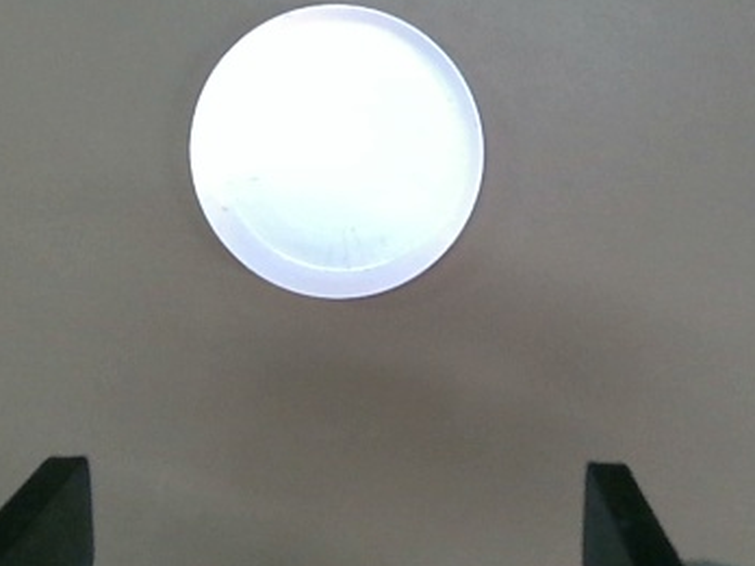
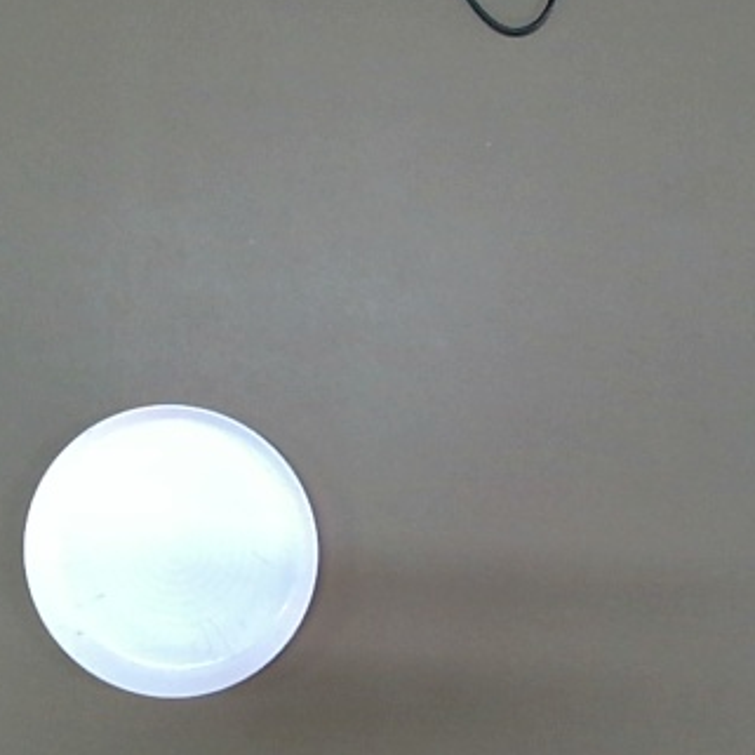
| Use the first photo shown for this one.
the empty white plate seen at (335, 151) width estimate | 0.19 m |
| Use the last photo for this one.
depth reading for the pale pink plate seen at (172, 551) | 0.58 m |
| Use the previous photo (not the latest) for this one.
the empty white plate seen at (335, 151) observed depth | 0.54 m |
